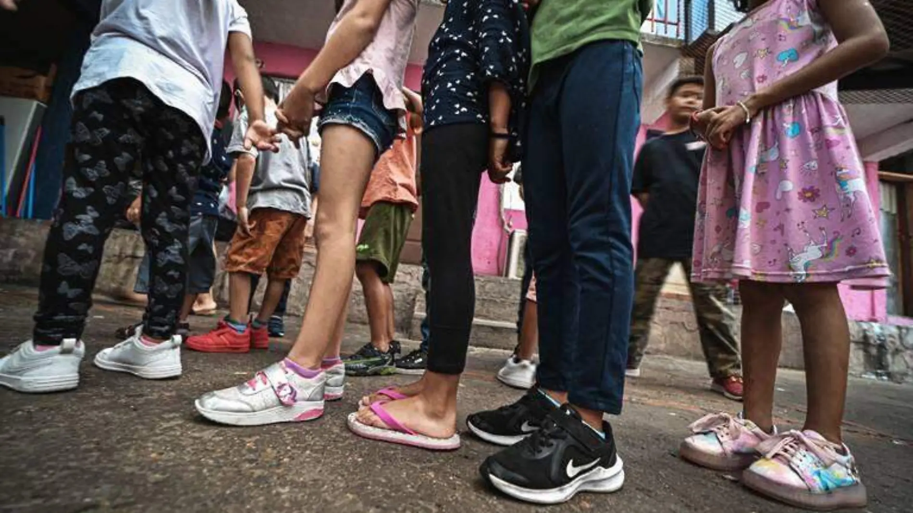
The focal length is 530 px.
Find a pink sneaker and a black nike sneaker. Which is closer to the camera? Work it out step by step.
Pink sneaker: pixel (806, 472), depth: about 83.6 cm
Black nike sneaker: pixel (557, 462), depth: about 73.2 cm
Comparison: 73.2 < 83.6
Closer: black nike sneaker
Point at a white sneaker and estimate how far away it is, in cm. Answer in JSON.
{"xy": [266, 399], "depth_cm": 87.2}
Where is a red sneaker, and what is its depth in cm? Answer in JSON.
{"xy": [221, 340], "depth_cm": 159.6}
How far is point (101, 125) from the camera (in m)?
1.02
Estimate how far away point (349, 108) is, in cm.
96.7
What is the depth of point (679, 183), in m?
1.98
